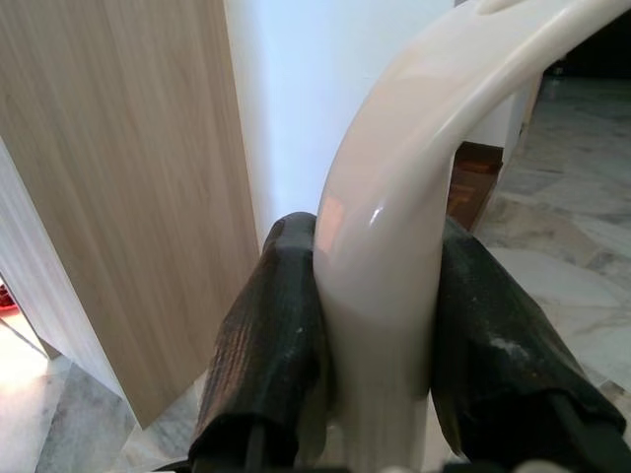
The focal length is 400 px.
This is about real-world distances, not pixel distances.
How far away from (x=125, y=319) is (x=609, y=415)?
81.4cm

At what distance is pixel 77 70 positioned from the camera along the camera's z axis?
22.58 inches

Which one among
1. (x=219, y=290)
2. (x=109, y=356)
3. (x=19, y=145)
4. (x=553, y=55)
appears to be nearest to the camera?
(x=553, y=55)

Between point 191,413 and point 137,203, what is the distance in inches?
19.82

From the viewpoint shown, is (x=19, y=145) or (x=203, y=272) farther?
(x=203, y=272)

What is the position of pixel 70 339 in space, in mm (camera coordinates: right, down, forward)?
(-519, 234, 841)

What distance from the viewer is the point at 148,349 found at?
0.820 meters

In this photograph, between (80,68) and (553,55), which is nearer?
(553,55)

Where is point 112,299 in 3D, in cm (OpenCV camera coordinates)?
(-36.8, 12.7, 72.1)

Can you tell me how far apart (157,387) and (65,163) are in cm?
52.5

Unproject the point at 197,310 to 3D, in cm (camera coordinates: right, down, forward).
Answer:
(-27.2, 18.8, 91.6)

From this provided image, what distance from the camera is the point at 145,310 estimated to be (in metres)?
0.787

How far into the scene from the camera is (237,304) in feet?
0.207

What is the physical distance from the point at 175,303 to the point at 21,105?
46.3cm

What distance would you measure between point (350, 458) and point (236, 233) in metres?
0.905

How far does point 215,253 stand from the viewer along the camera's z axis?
91.7cm

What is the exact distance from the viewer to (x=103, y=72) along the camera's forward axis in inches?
23.79

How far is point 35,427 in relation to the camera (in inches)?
35.11

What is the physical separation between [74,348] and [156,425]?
246 mm

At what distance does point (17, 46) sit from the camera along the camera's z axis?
1.669 ft

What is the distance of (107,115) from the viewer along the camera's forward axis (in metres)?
0.628

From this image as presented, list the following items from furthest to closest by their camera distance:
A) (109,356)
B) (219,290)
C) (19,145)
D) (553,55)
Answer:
(219,290) → (109,356) → (19,145) → (553,55)

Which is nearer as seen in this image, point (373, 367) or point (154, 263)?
point (373, 367)
